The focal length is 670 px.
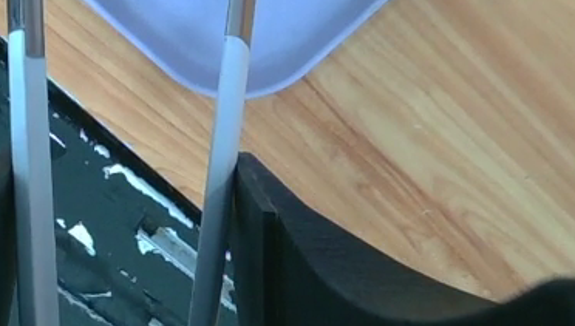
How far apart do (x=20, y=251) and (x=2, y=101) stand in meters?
0.14

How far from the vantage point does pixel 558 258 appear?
310 mm

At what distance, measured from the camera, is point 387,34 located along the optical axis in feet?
0.82

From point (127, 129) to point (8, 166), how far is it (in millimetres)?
128

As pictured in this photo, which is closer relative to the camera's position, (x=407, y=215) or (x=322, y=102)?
(x=322, y=102)

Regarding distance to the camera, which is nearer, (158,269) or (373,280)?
(373,280)

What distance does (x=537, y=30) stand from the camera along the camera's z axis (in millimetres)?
257

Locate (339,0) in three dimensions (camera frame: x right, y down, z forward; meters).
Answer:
(0.018, -0.057, 0.237)

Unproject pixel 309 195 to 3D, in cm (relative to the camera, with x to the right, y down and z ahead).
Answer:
(0.8, 1.3, 27.8)

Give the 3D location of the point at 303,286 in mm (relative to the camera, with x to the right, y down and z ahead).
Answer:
(1, 14, 83)

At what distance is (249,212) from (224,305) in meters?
0.19

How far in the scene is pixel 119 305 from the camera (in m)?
0.29

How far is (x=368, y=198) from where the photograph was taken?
28.3cm

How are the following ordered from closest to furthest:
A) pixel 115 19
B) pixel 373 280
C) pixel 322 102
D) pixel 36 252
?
pixel 373 280
pixel 36 252
pixel 115 19
pixel 322 102

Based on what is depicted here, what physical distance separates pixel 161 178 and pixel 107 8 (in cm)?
7.7

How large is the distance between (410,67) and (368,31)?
2.2cm

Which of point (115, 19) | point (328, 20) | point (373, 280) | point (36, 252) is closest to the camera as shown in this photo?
point (373, 280)

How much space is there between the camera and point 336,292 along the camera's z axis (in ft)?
0.25

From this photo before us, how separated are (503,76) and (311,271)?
0.20 metres

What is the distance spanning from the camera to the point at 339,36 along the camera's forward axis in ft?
0.76

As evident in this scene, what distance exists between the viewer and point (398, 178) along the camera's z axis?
280 millimetres

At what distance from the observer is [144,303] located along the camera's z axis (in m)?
0.29

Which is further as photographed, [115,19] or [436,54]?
[436,54]
